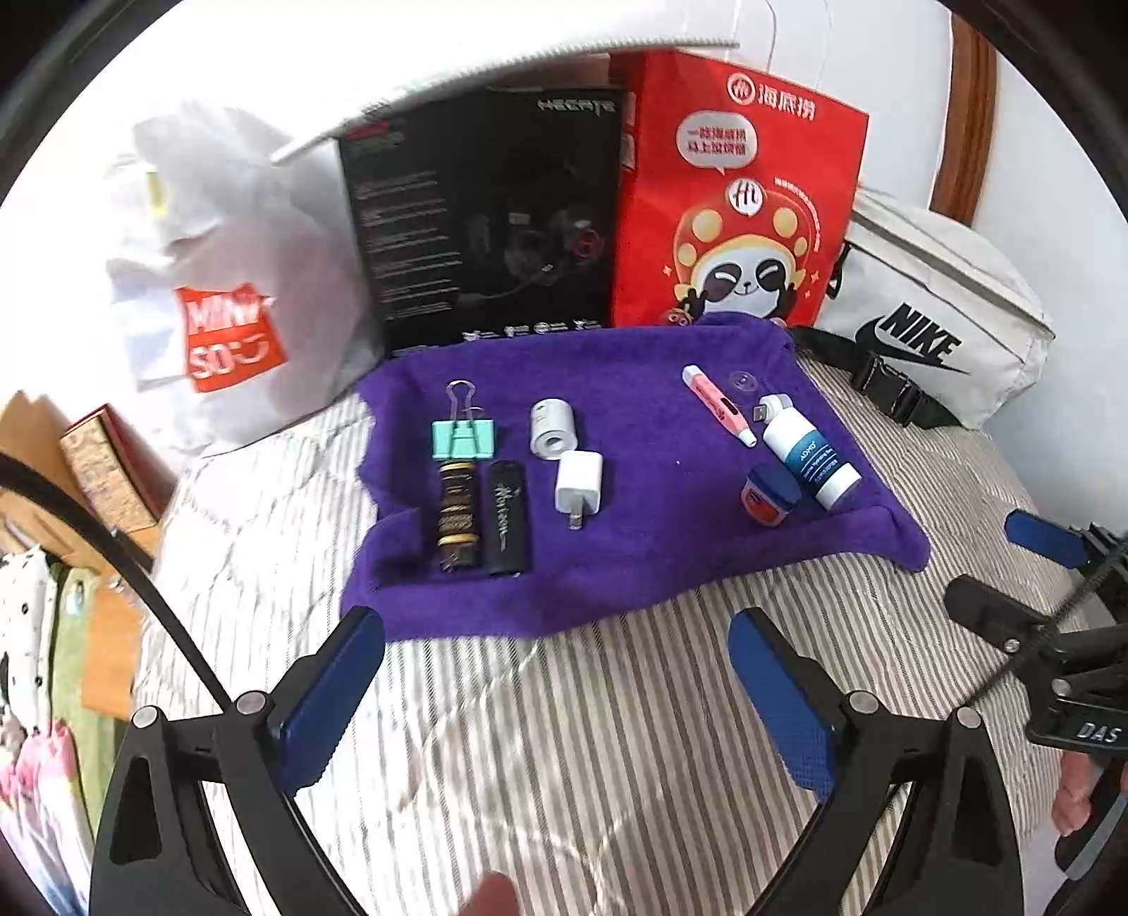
<question>To check whether a tray fits between them, you run a ruler from the green binder clip at x=462, y=437 toward the white bottle at x=811, y=459. Which way in the picture does it point, right or left?
A. right
B. left</question>
<answer>A.</answer>
<question>Where should a robot be, left or right of the small blue jar at x=770, y=497, to push it away from the side edge of the picture it's nearest?
A. left
B. right</question>
<answer>B.</answer>
<question>Which side of the small blue jar at x=770, y=497 do I nudge, left or right, so it ends up farther from the middle of the image?
A. right
B. left</question>
<answer>B.</answer>
<question>From which side of the photo should a sideways-moving cover start so that the white charger plug at x=578, y=485 stays visible longer than the white bottle at x=811, y=459, right or left?
A. right
B. left</question>
<answer>A.</answer>
<question>If this photo were flipped horizontally, which side would the white Miniso bag at x=225, y=281 be on, right or left?
A. left
B. right</question>
<answer>B.</answer>
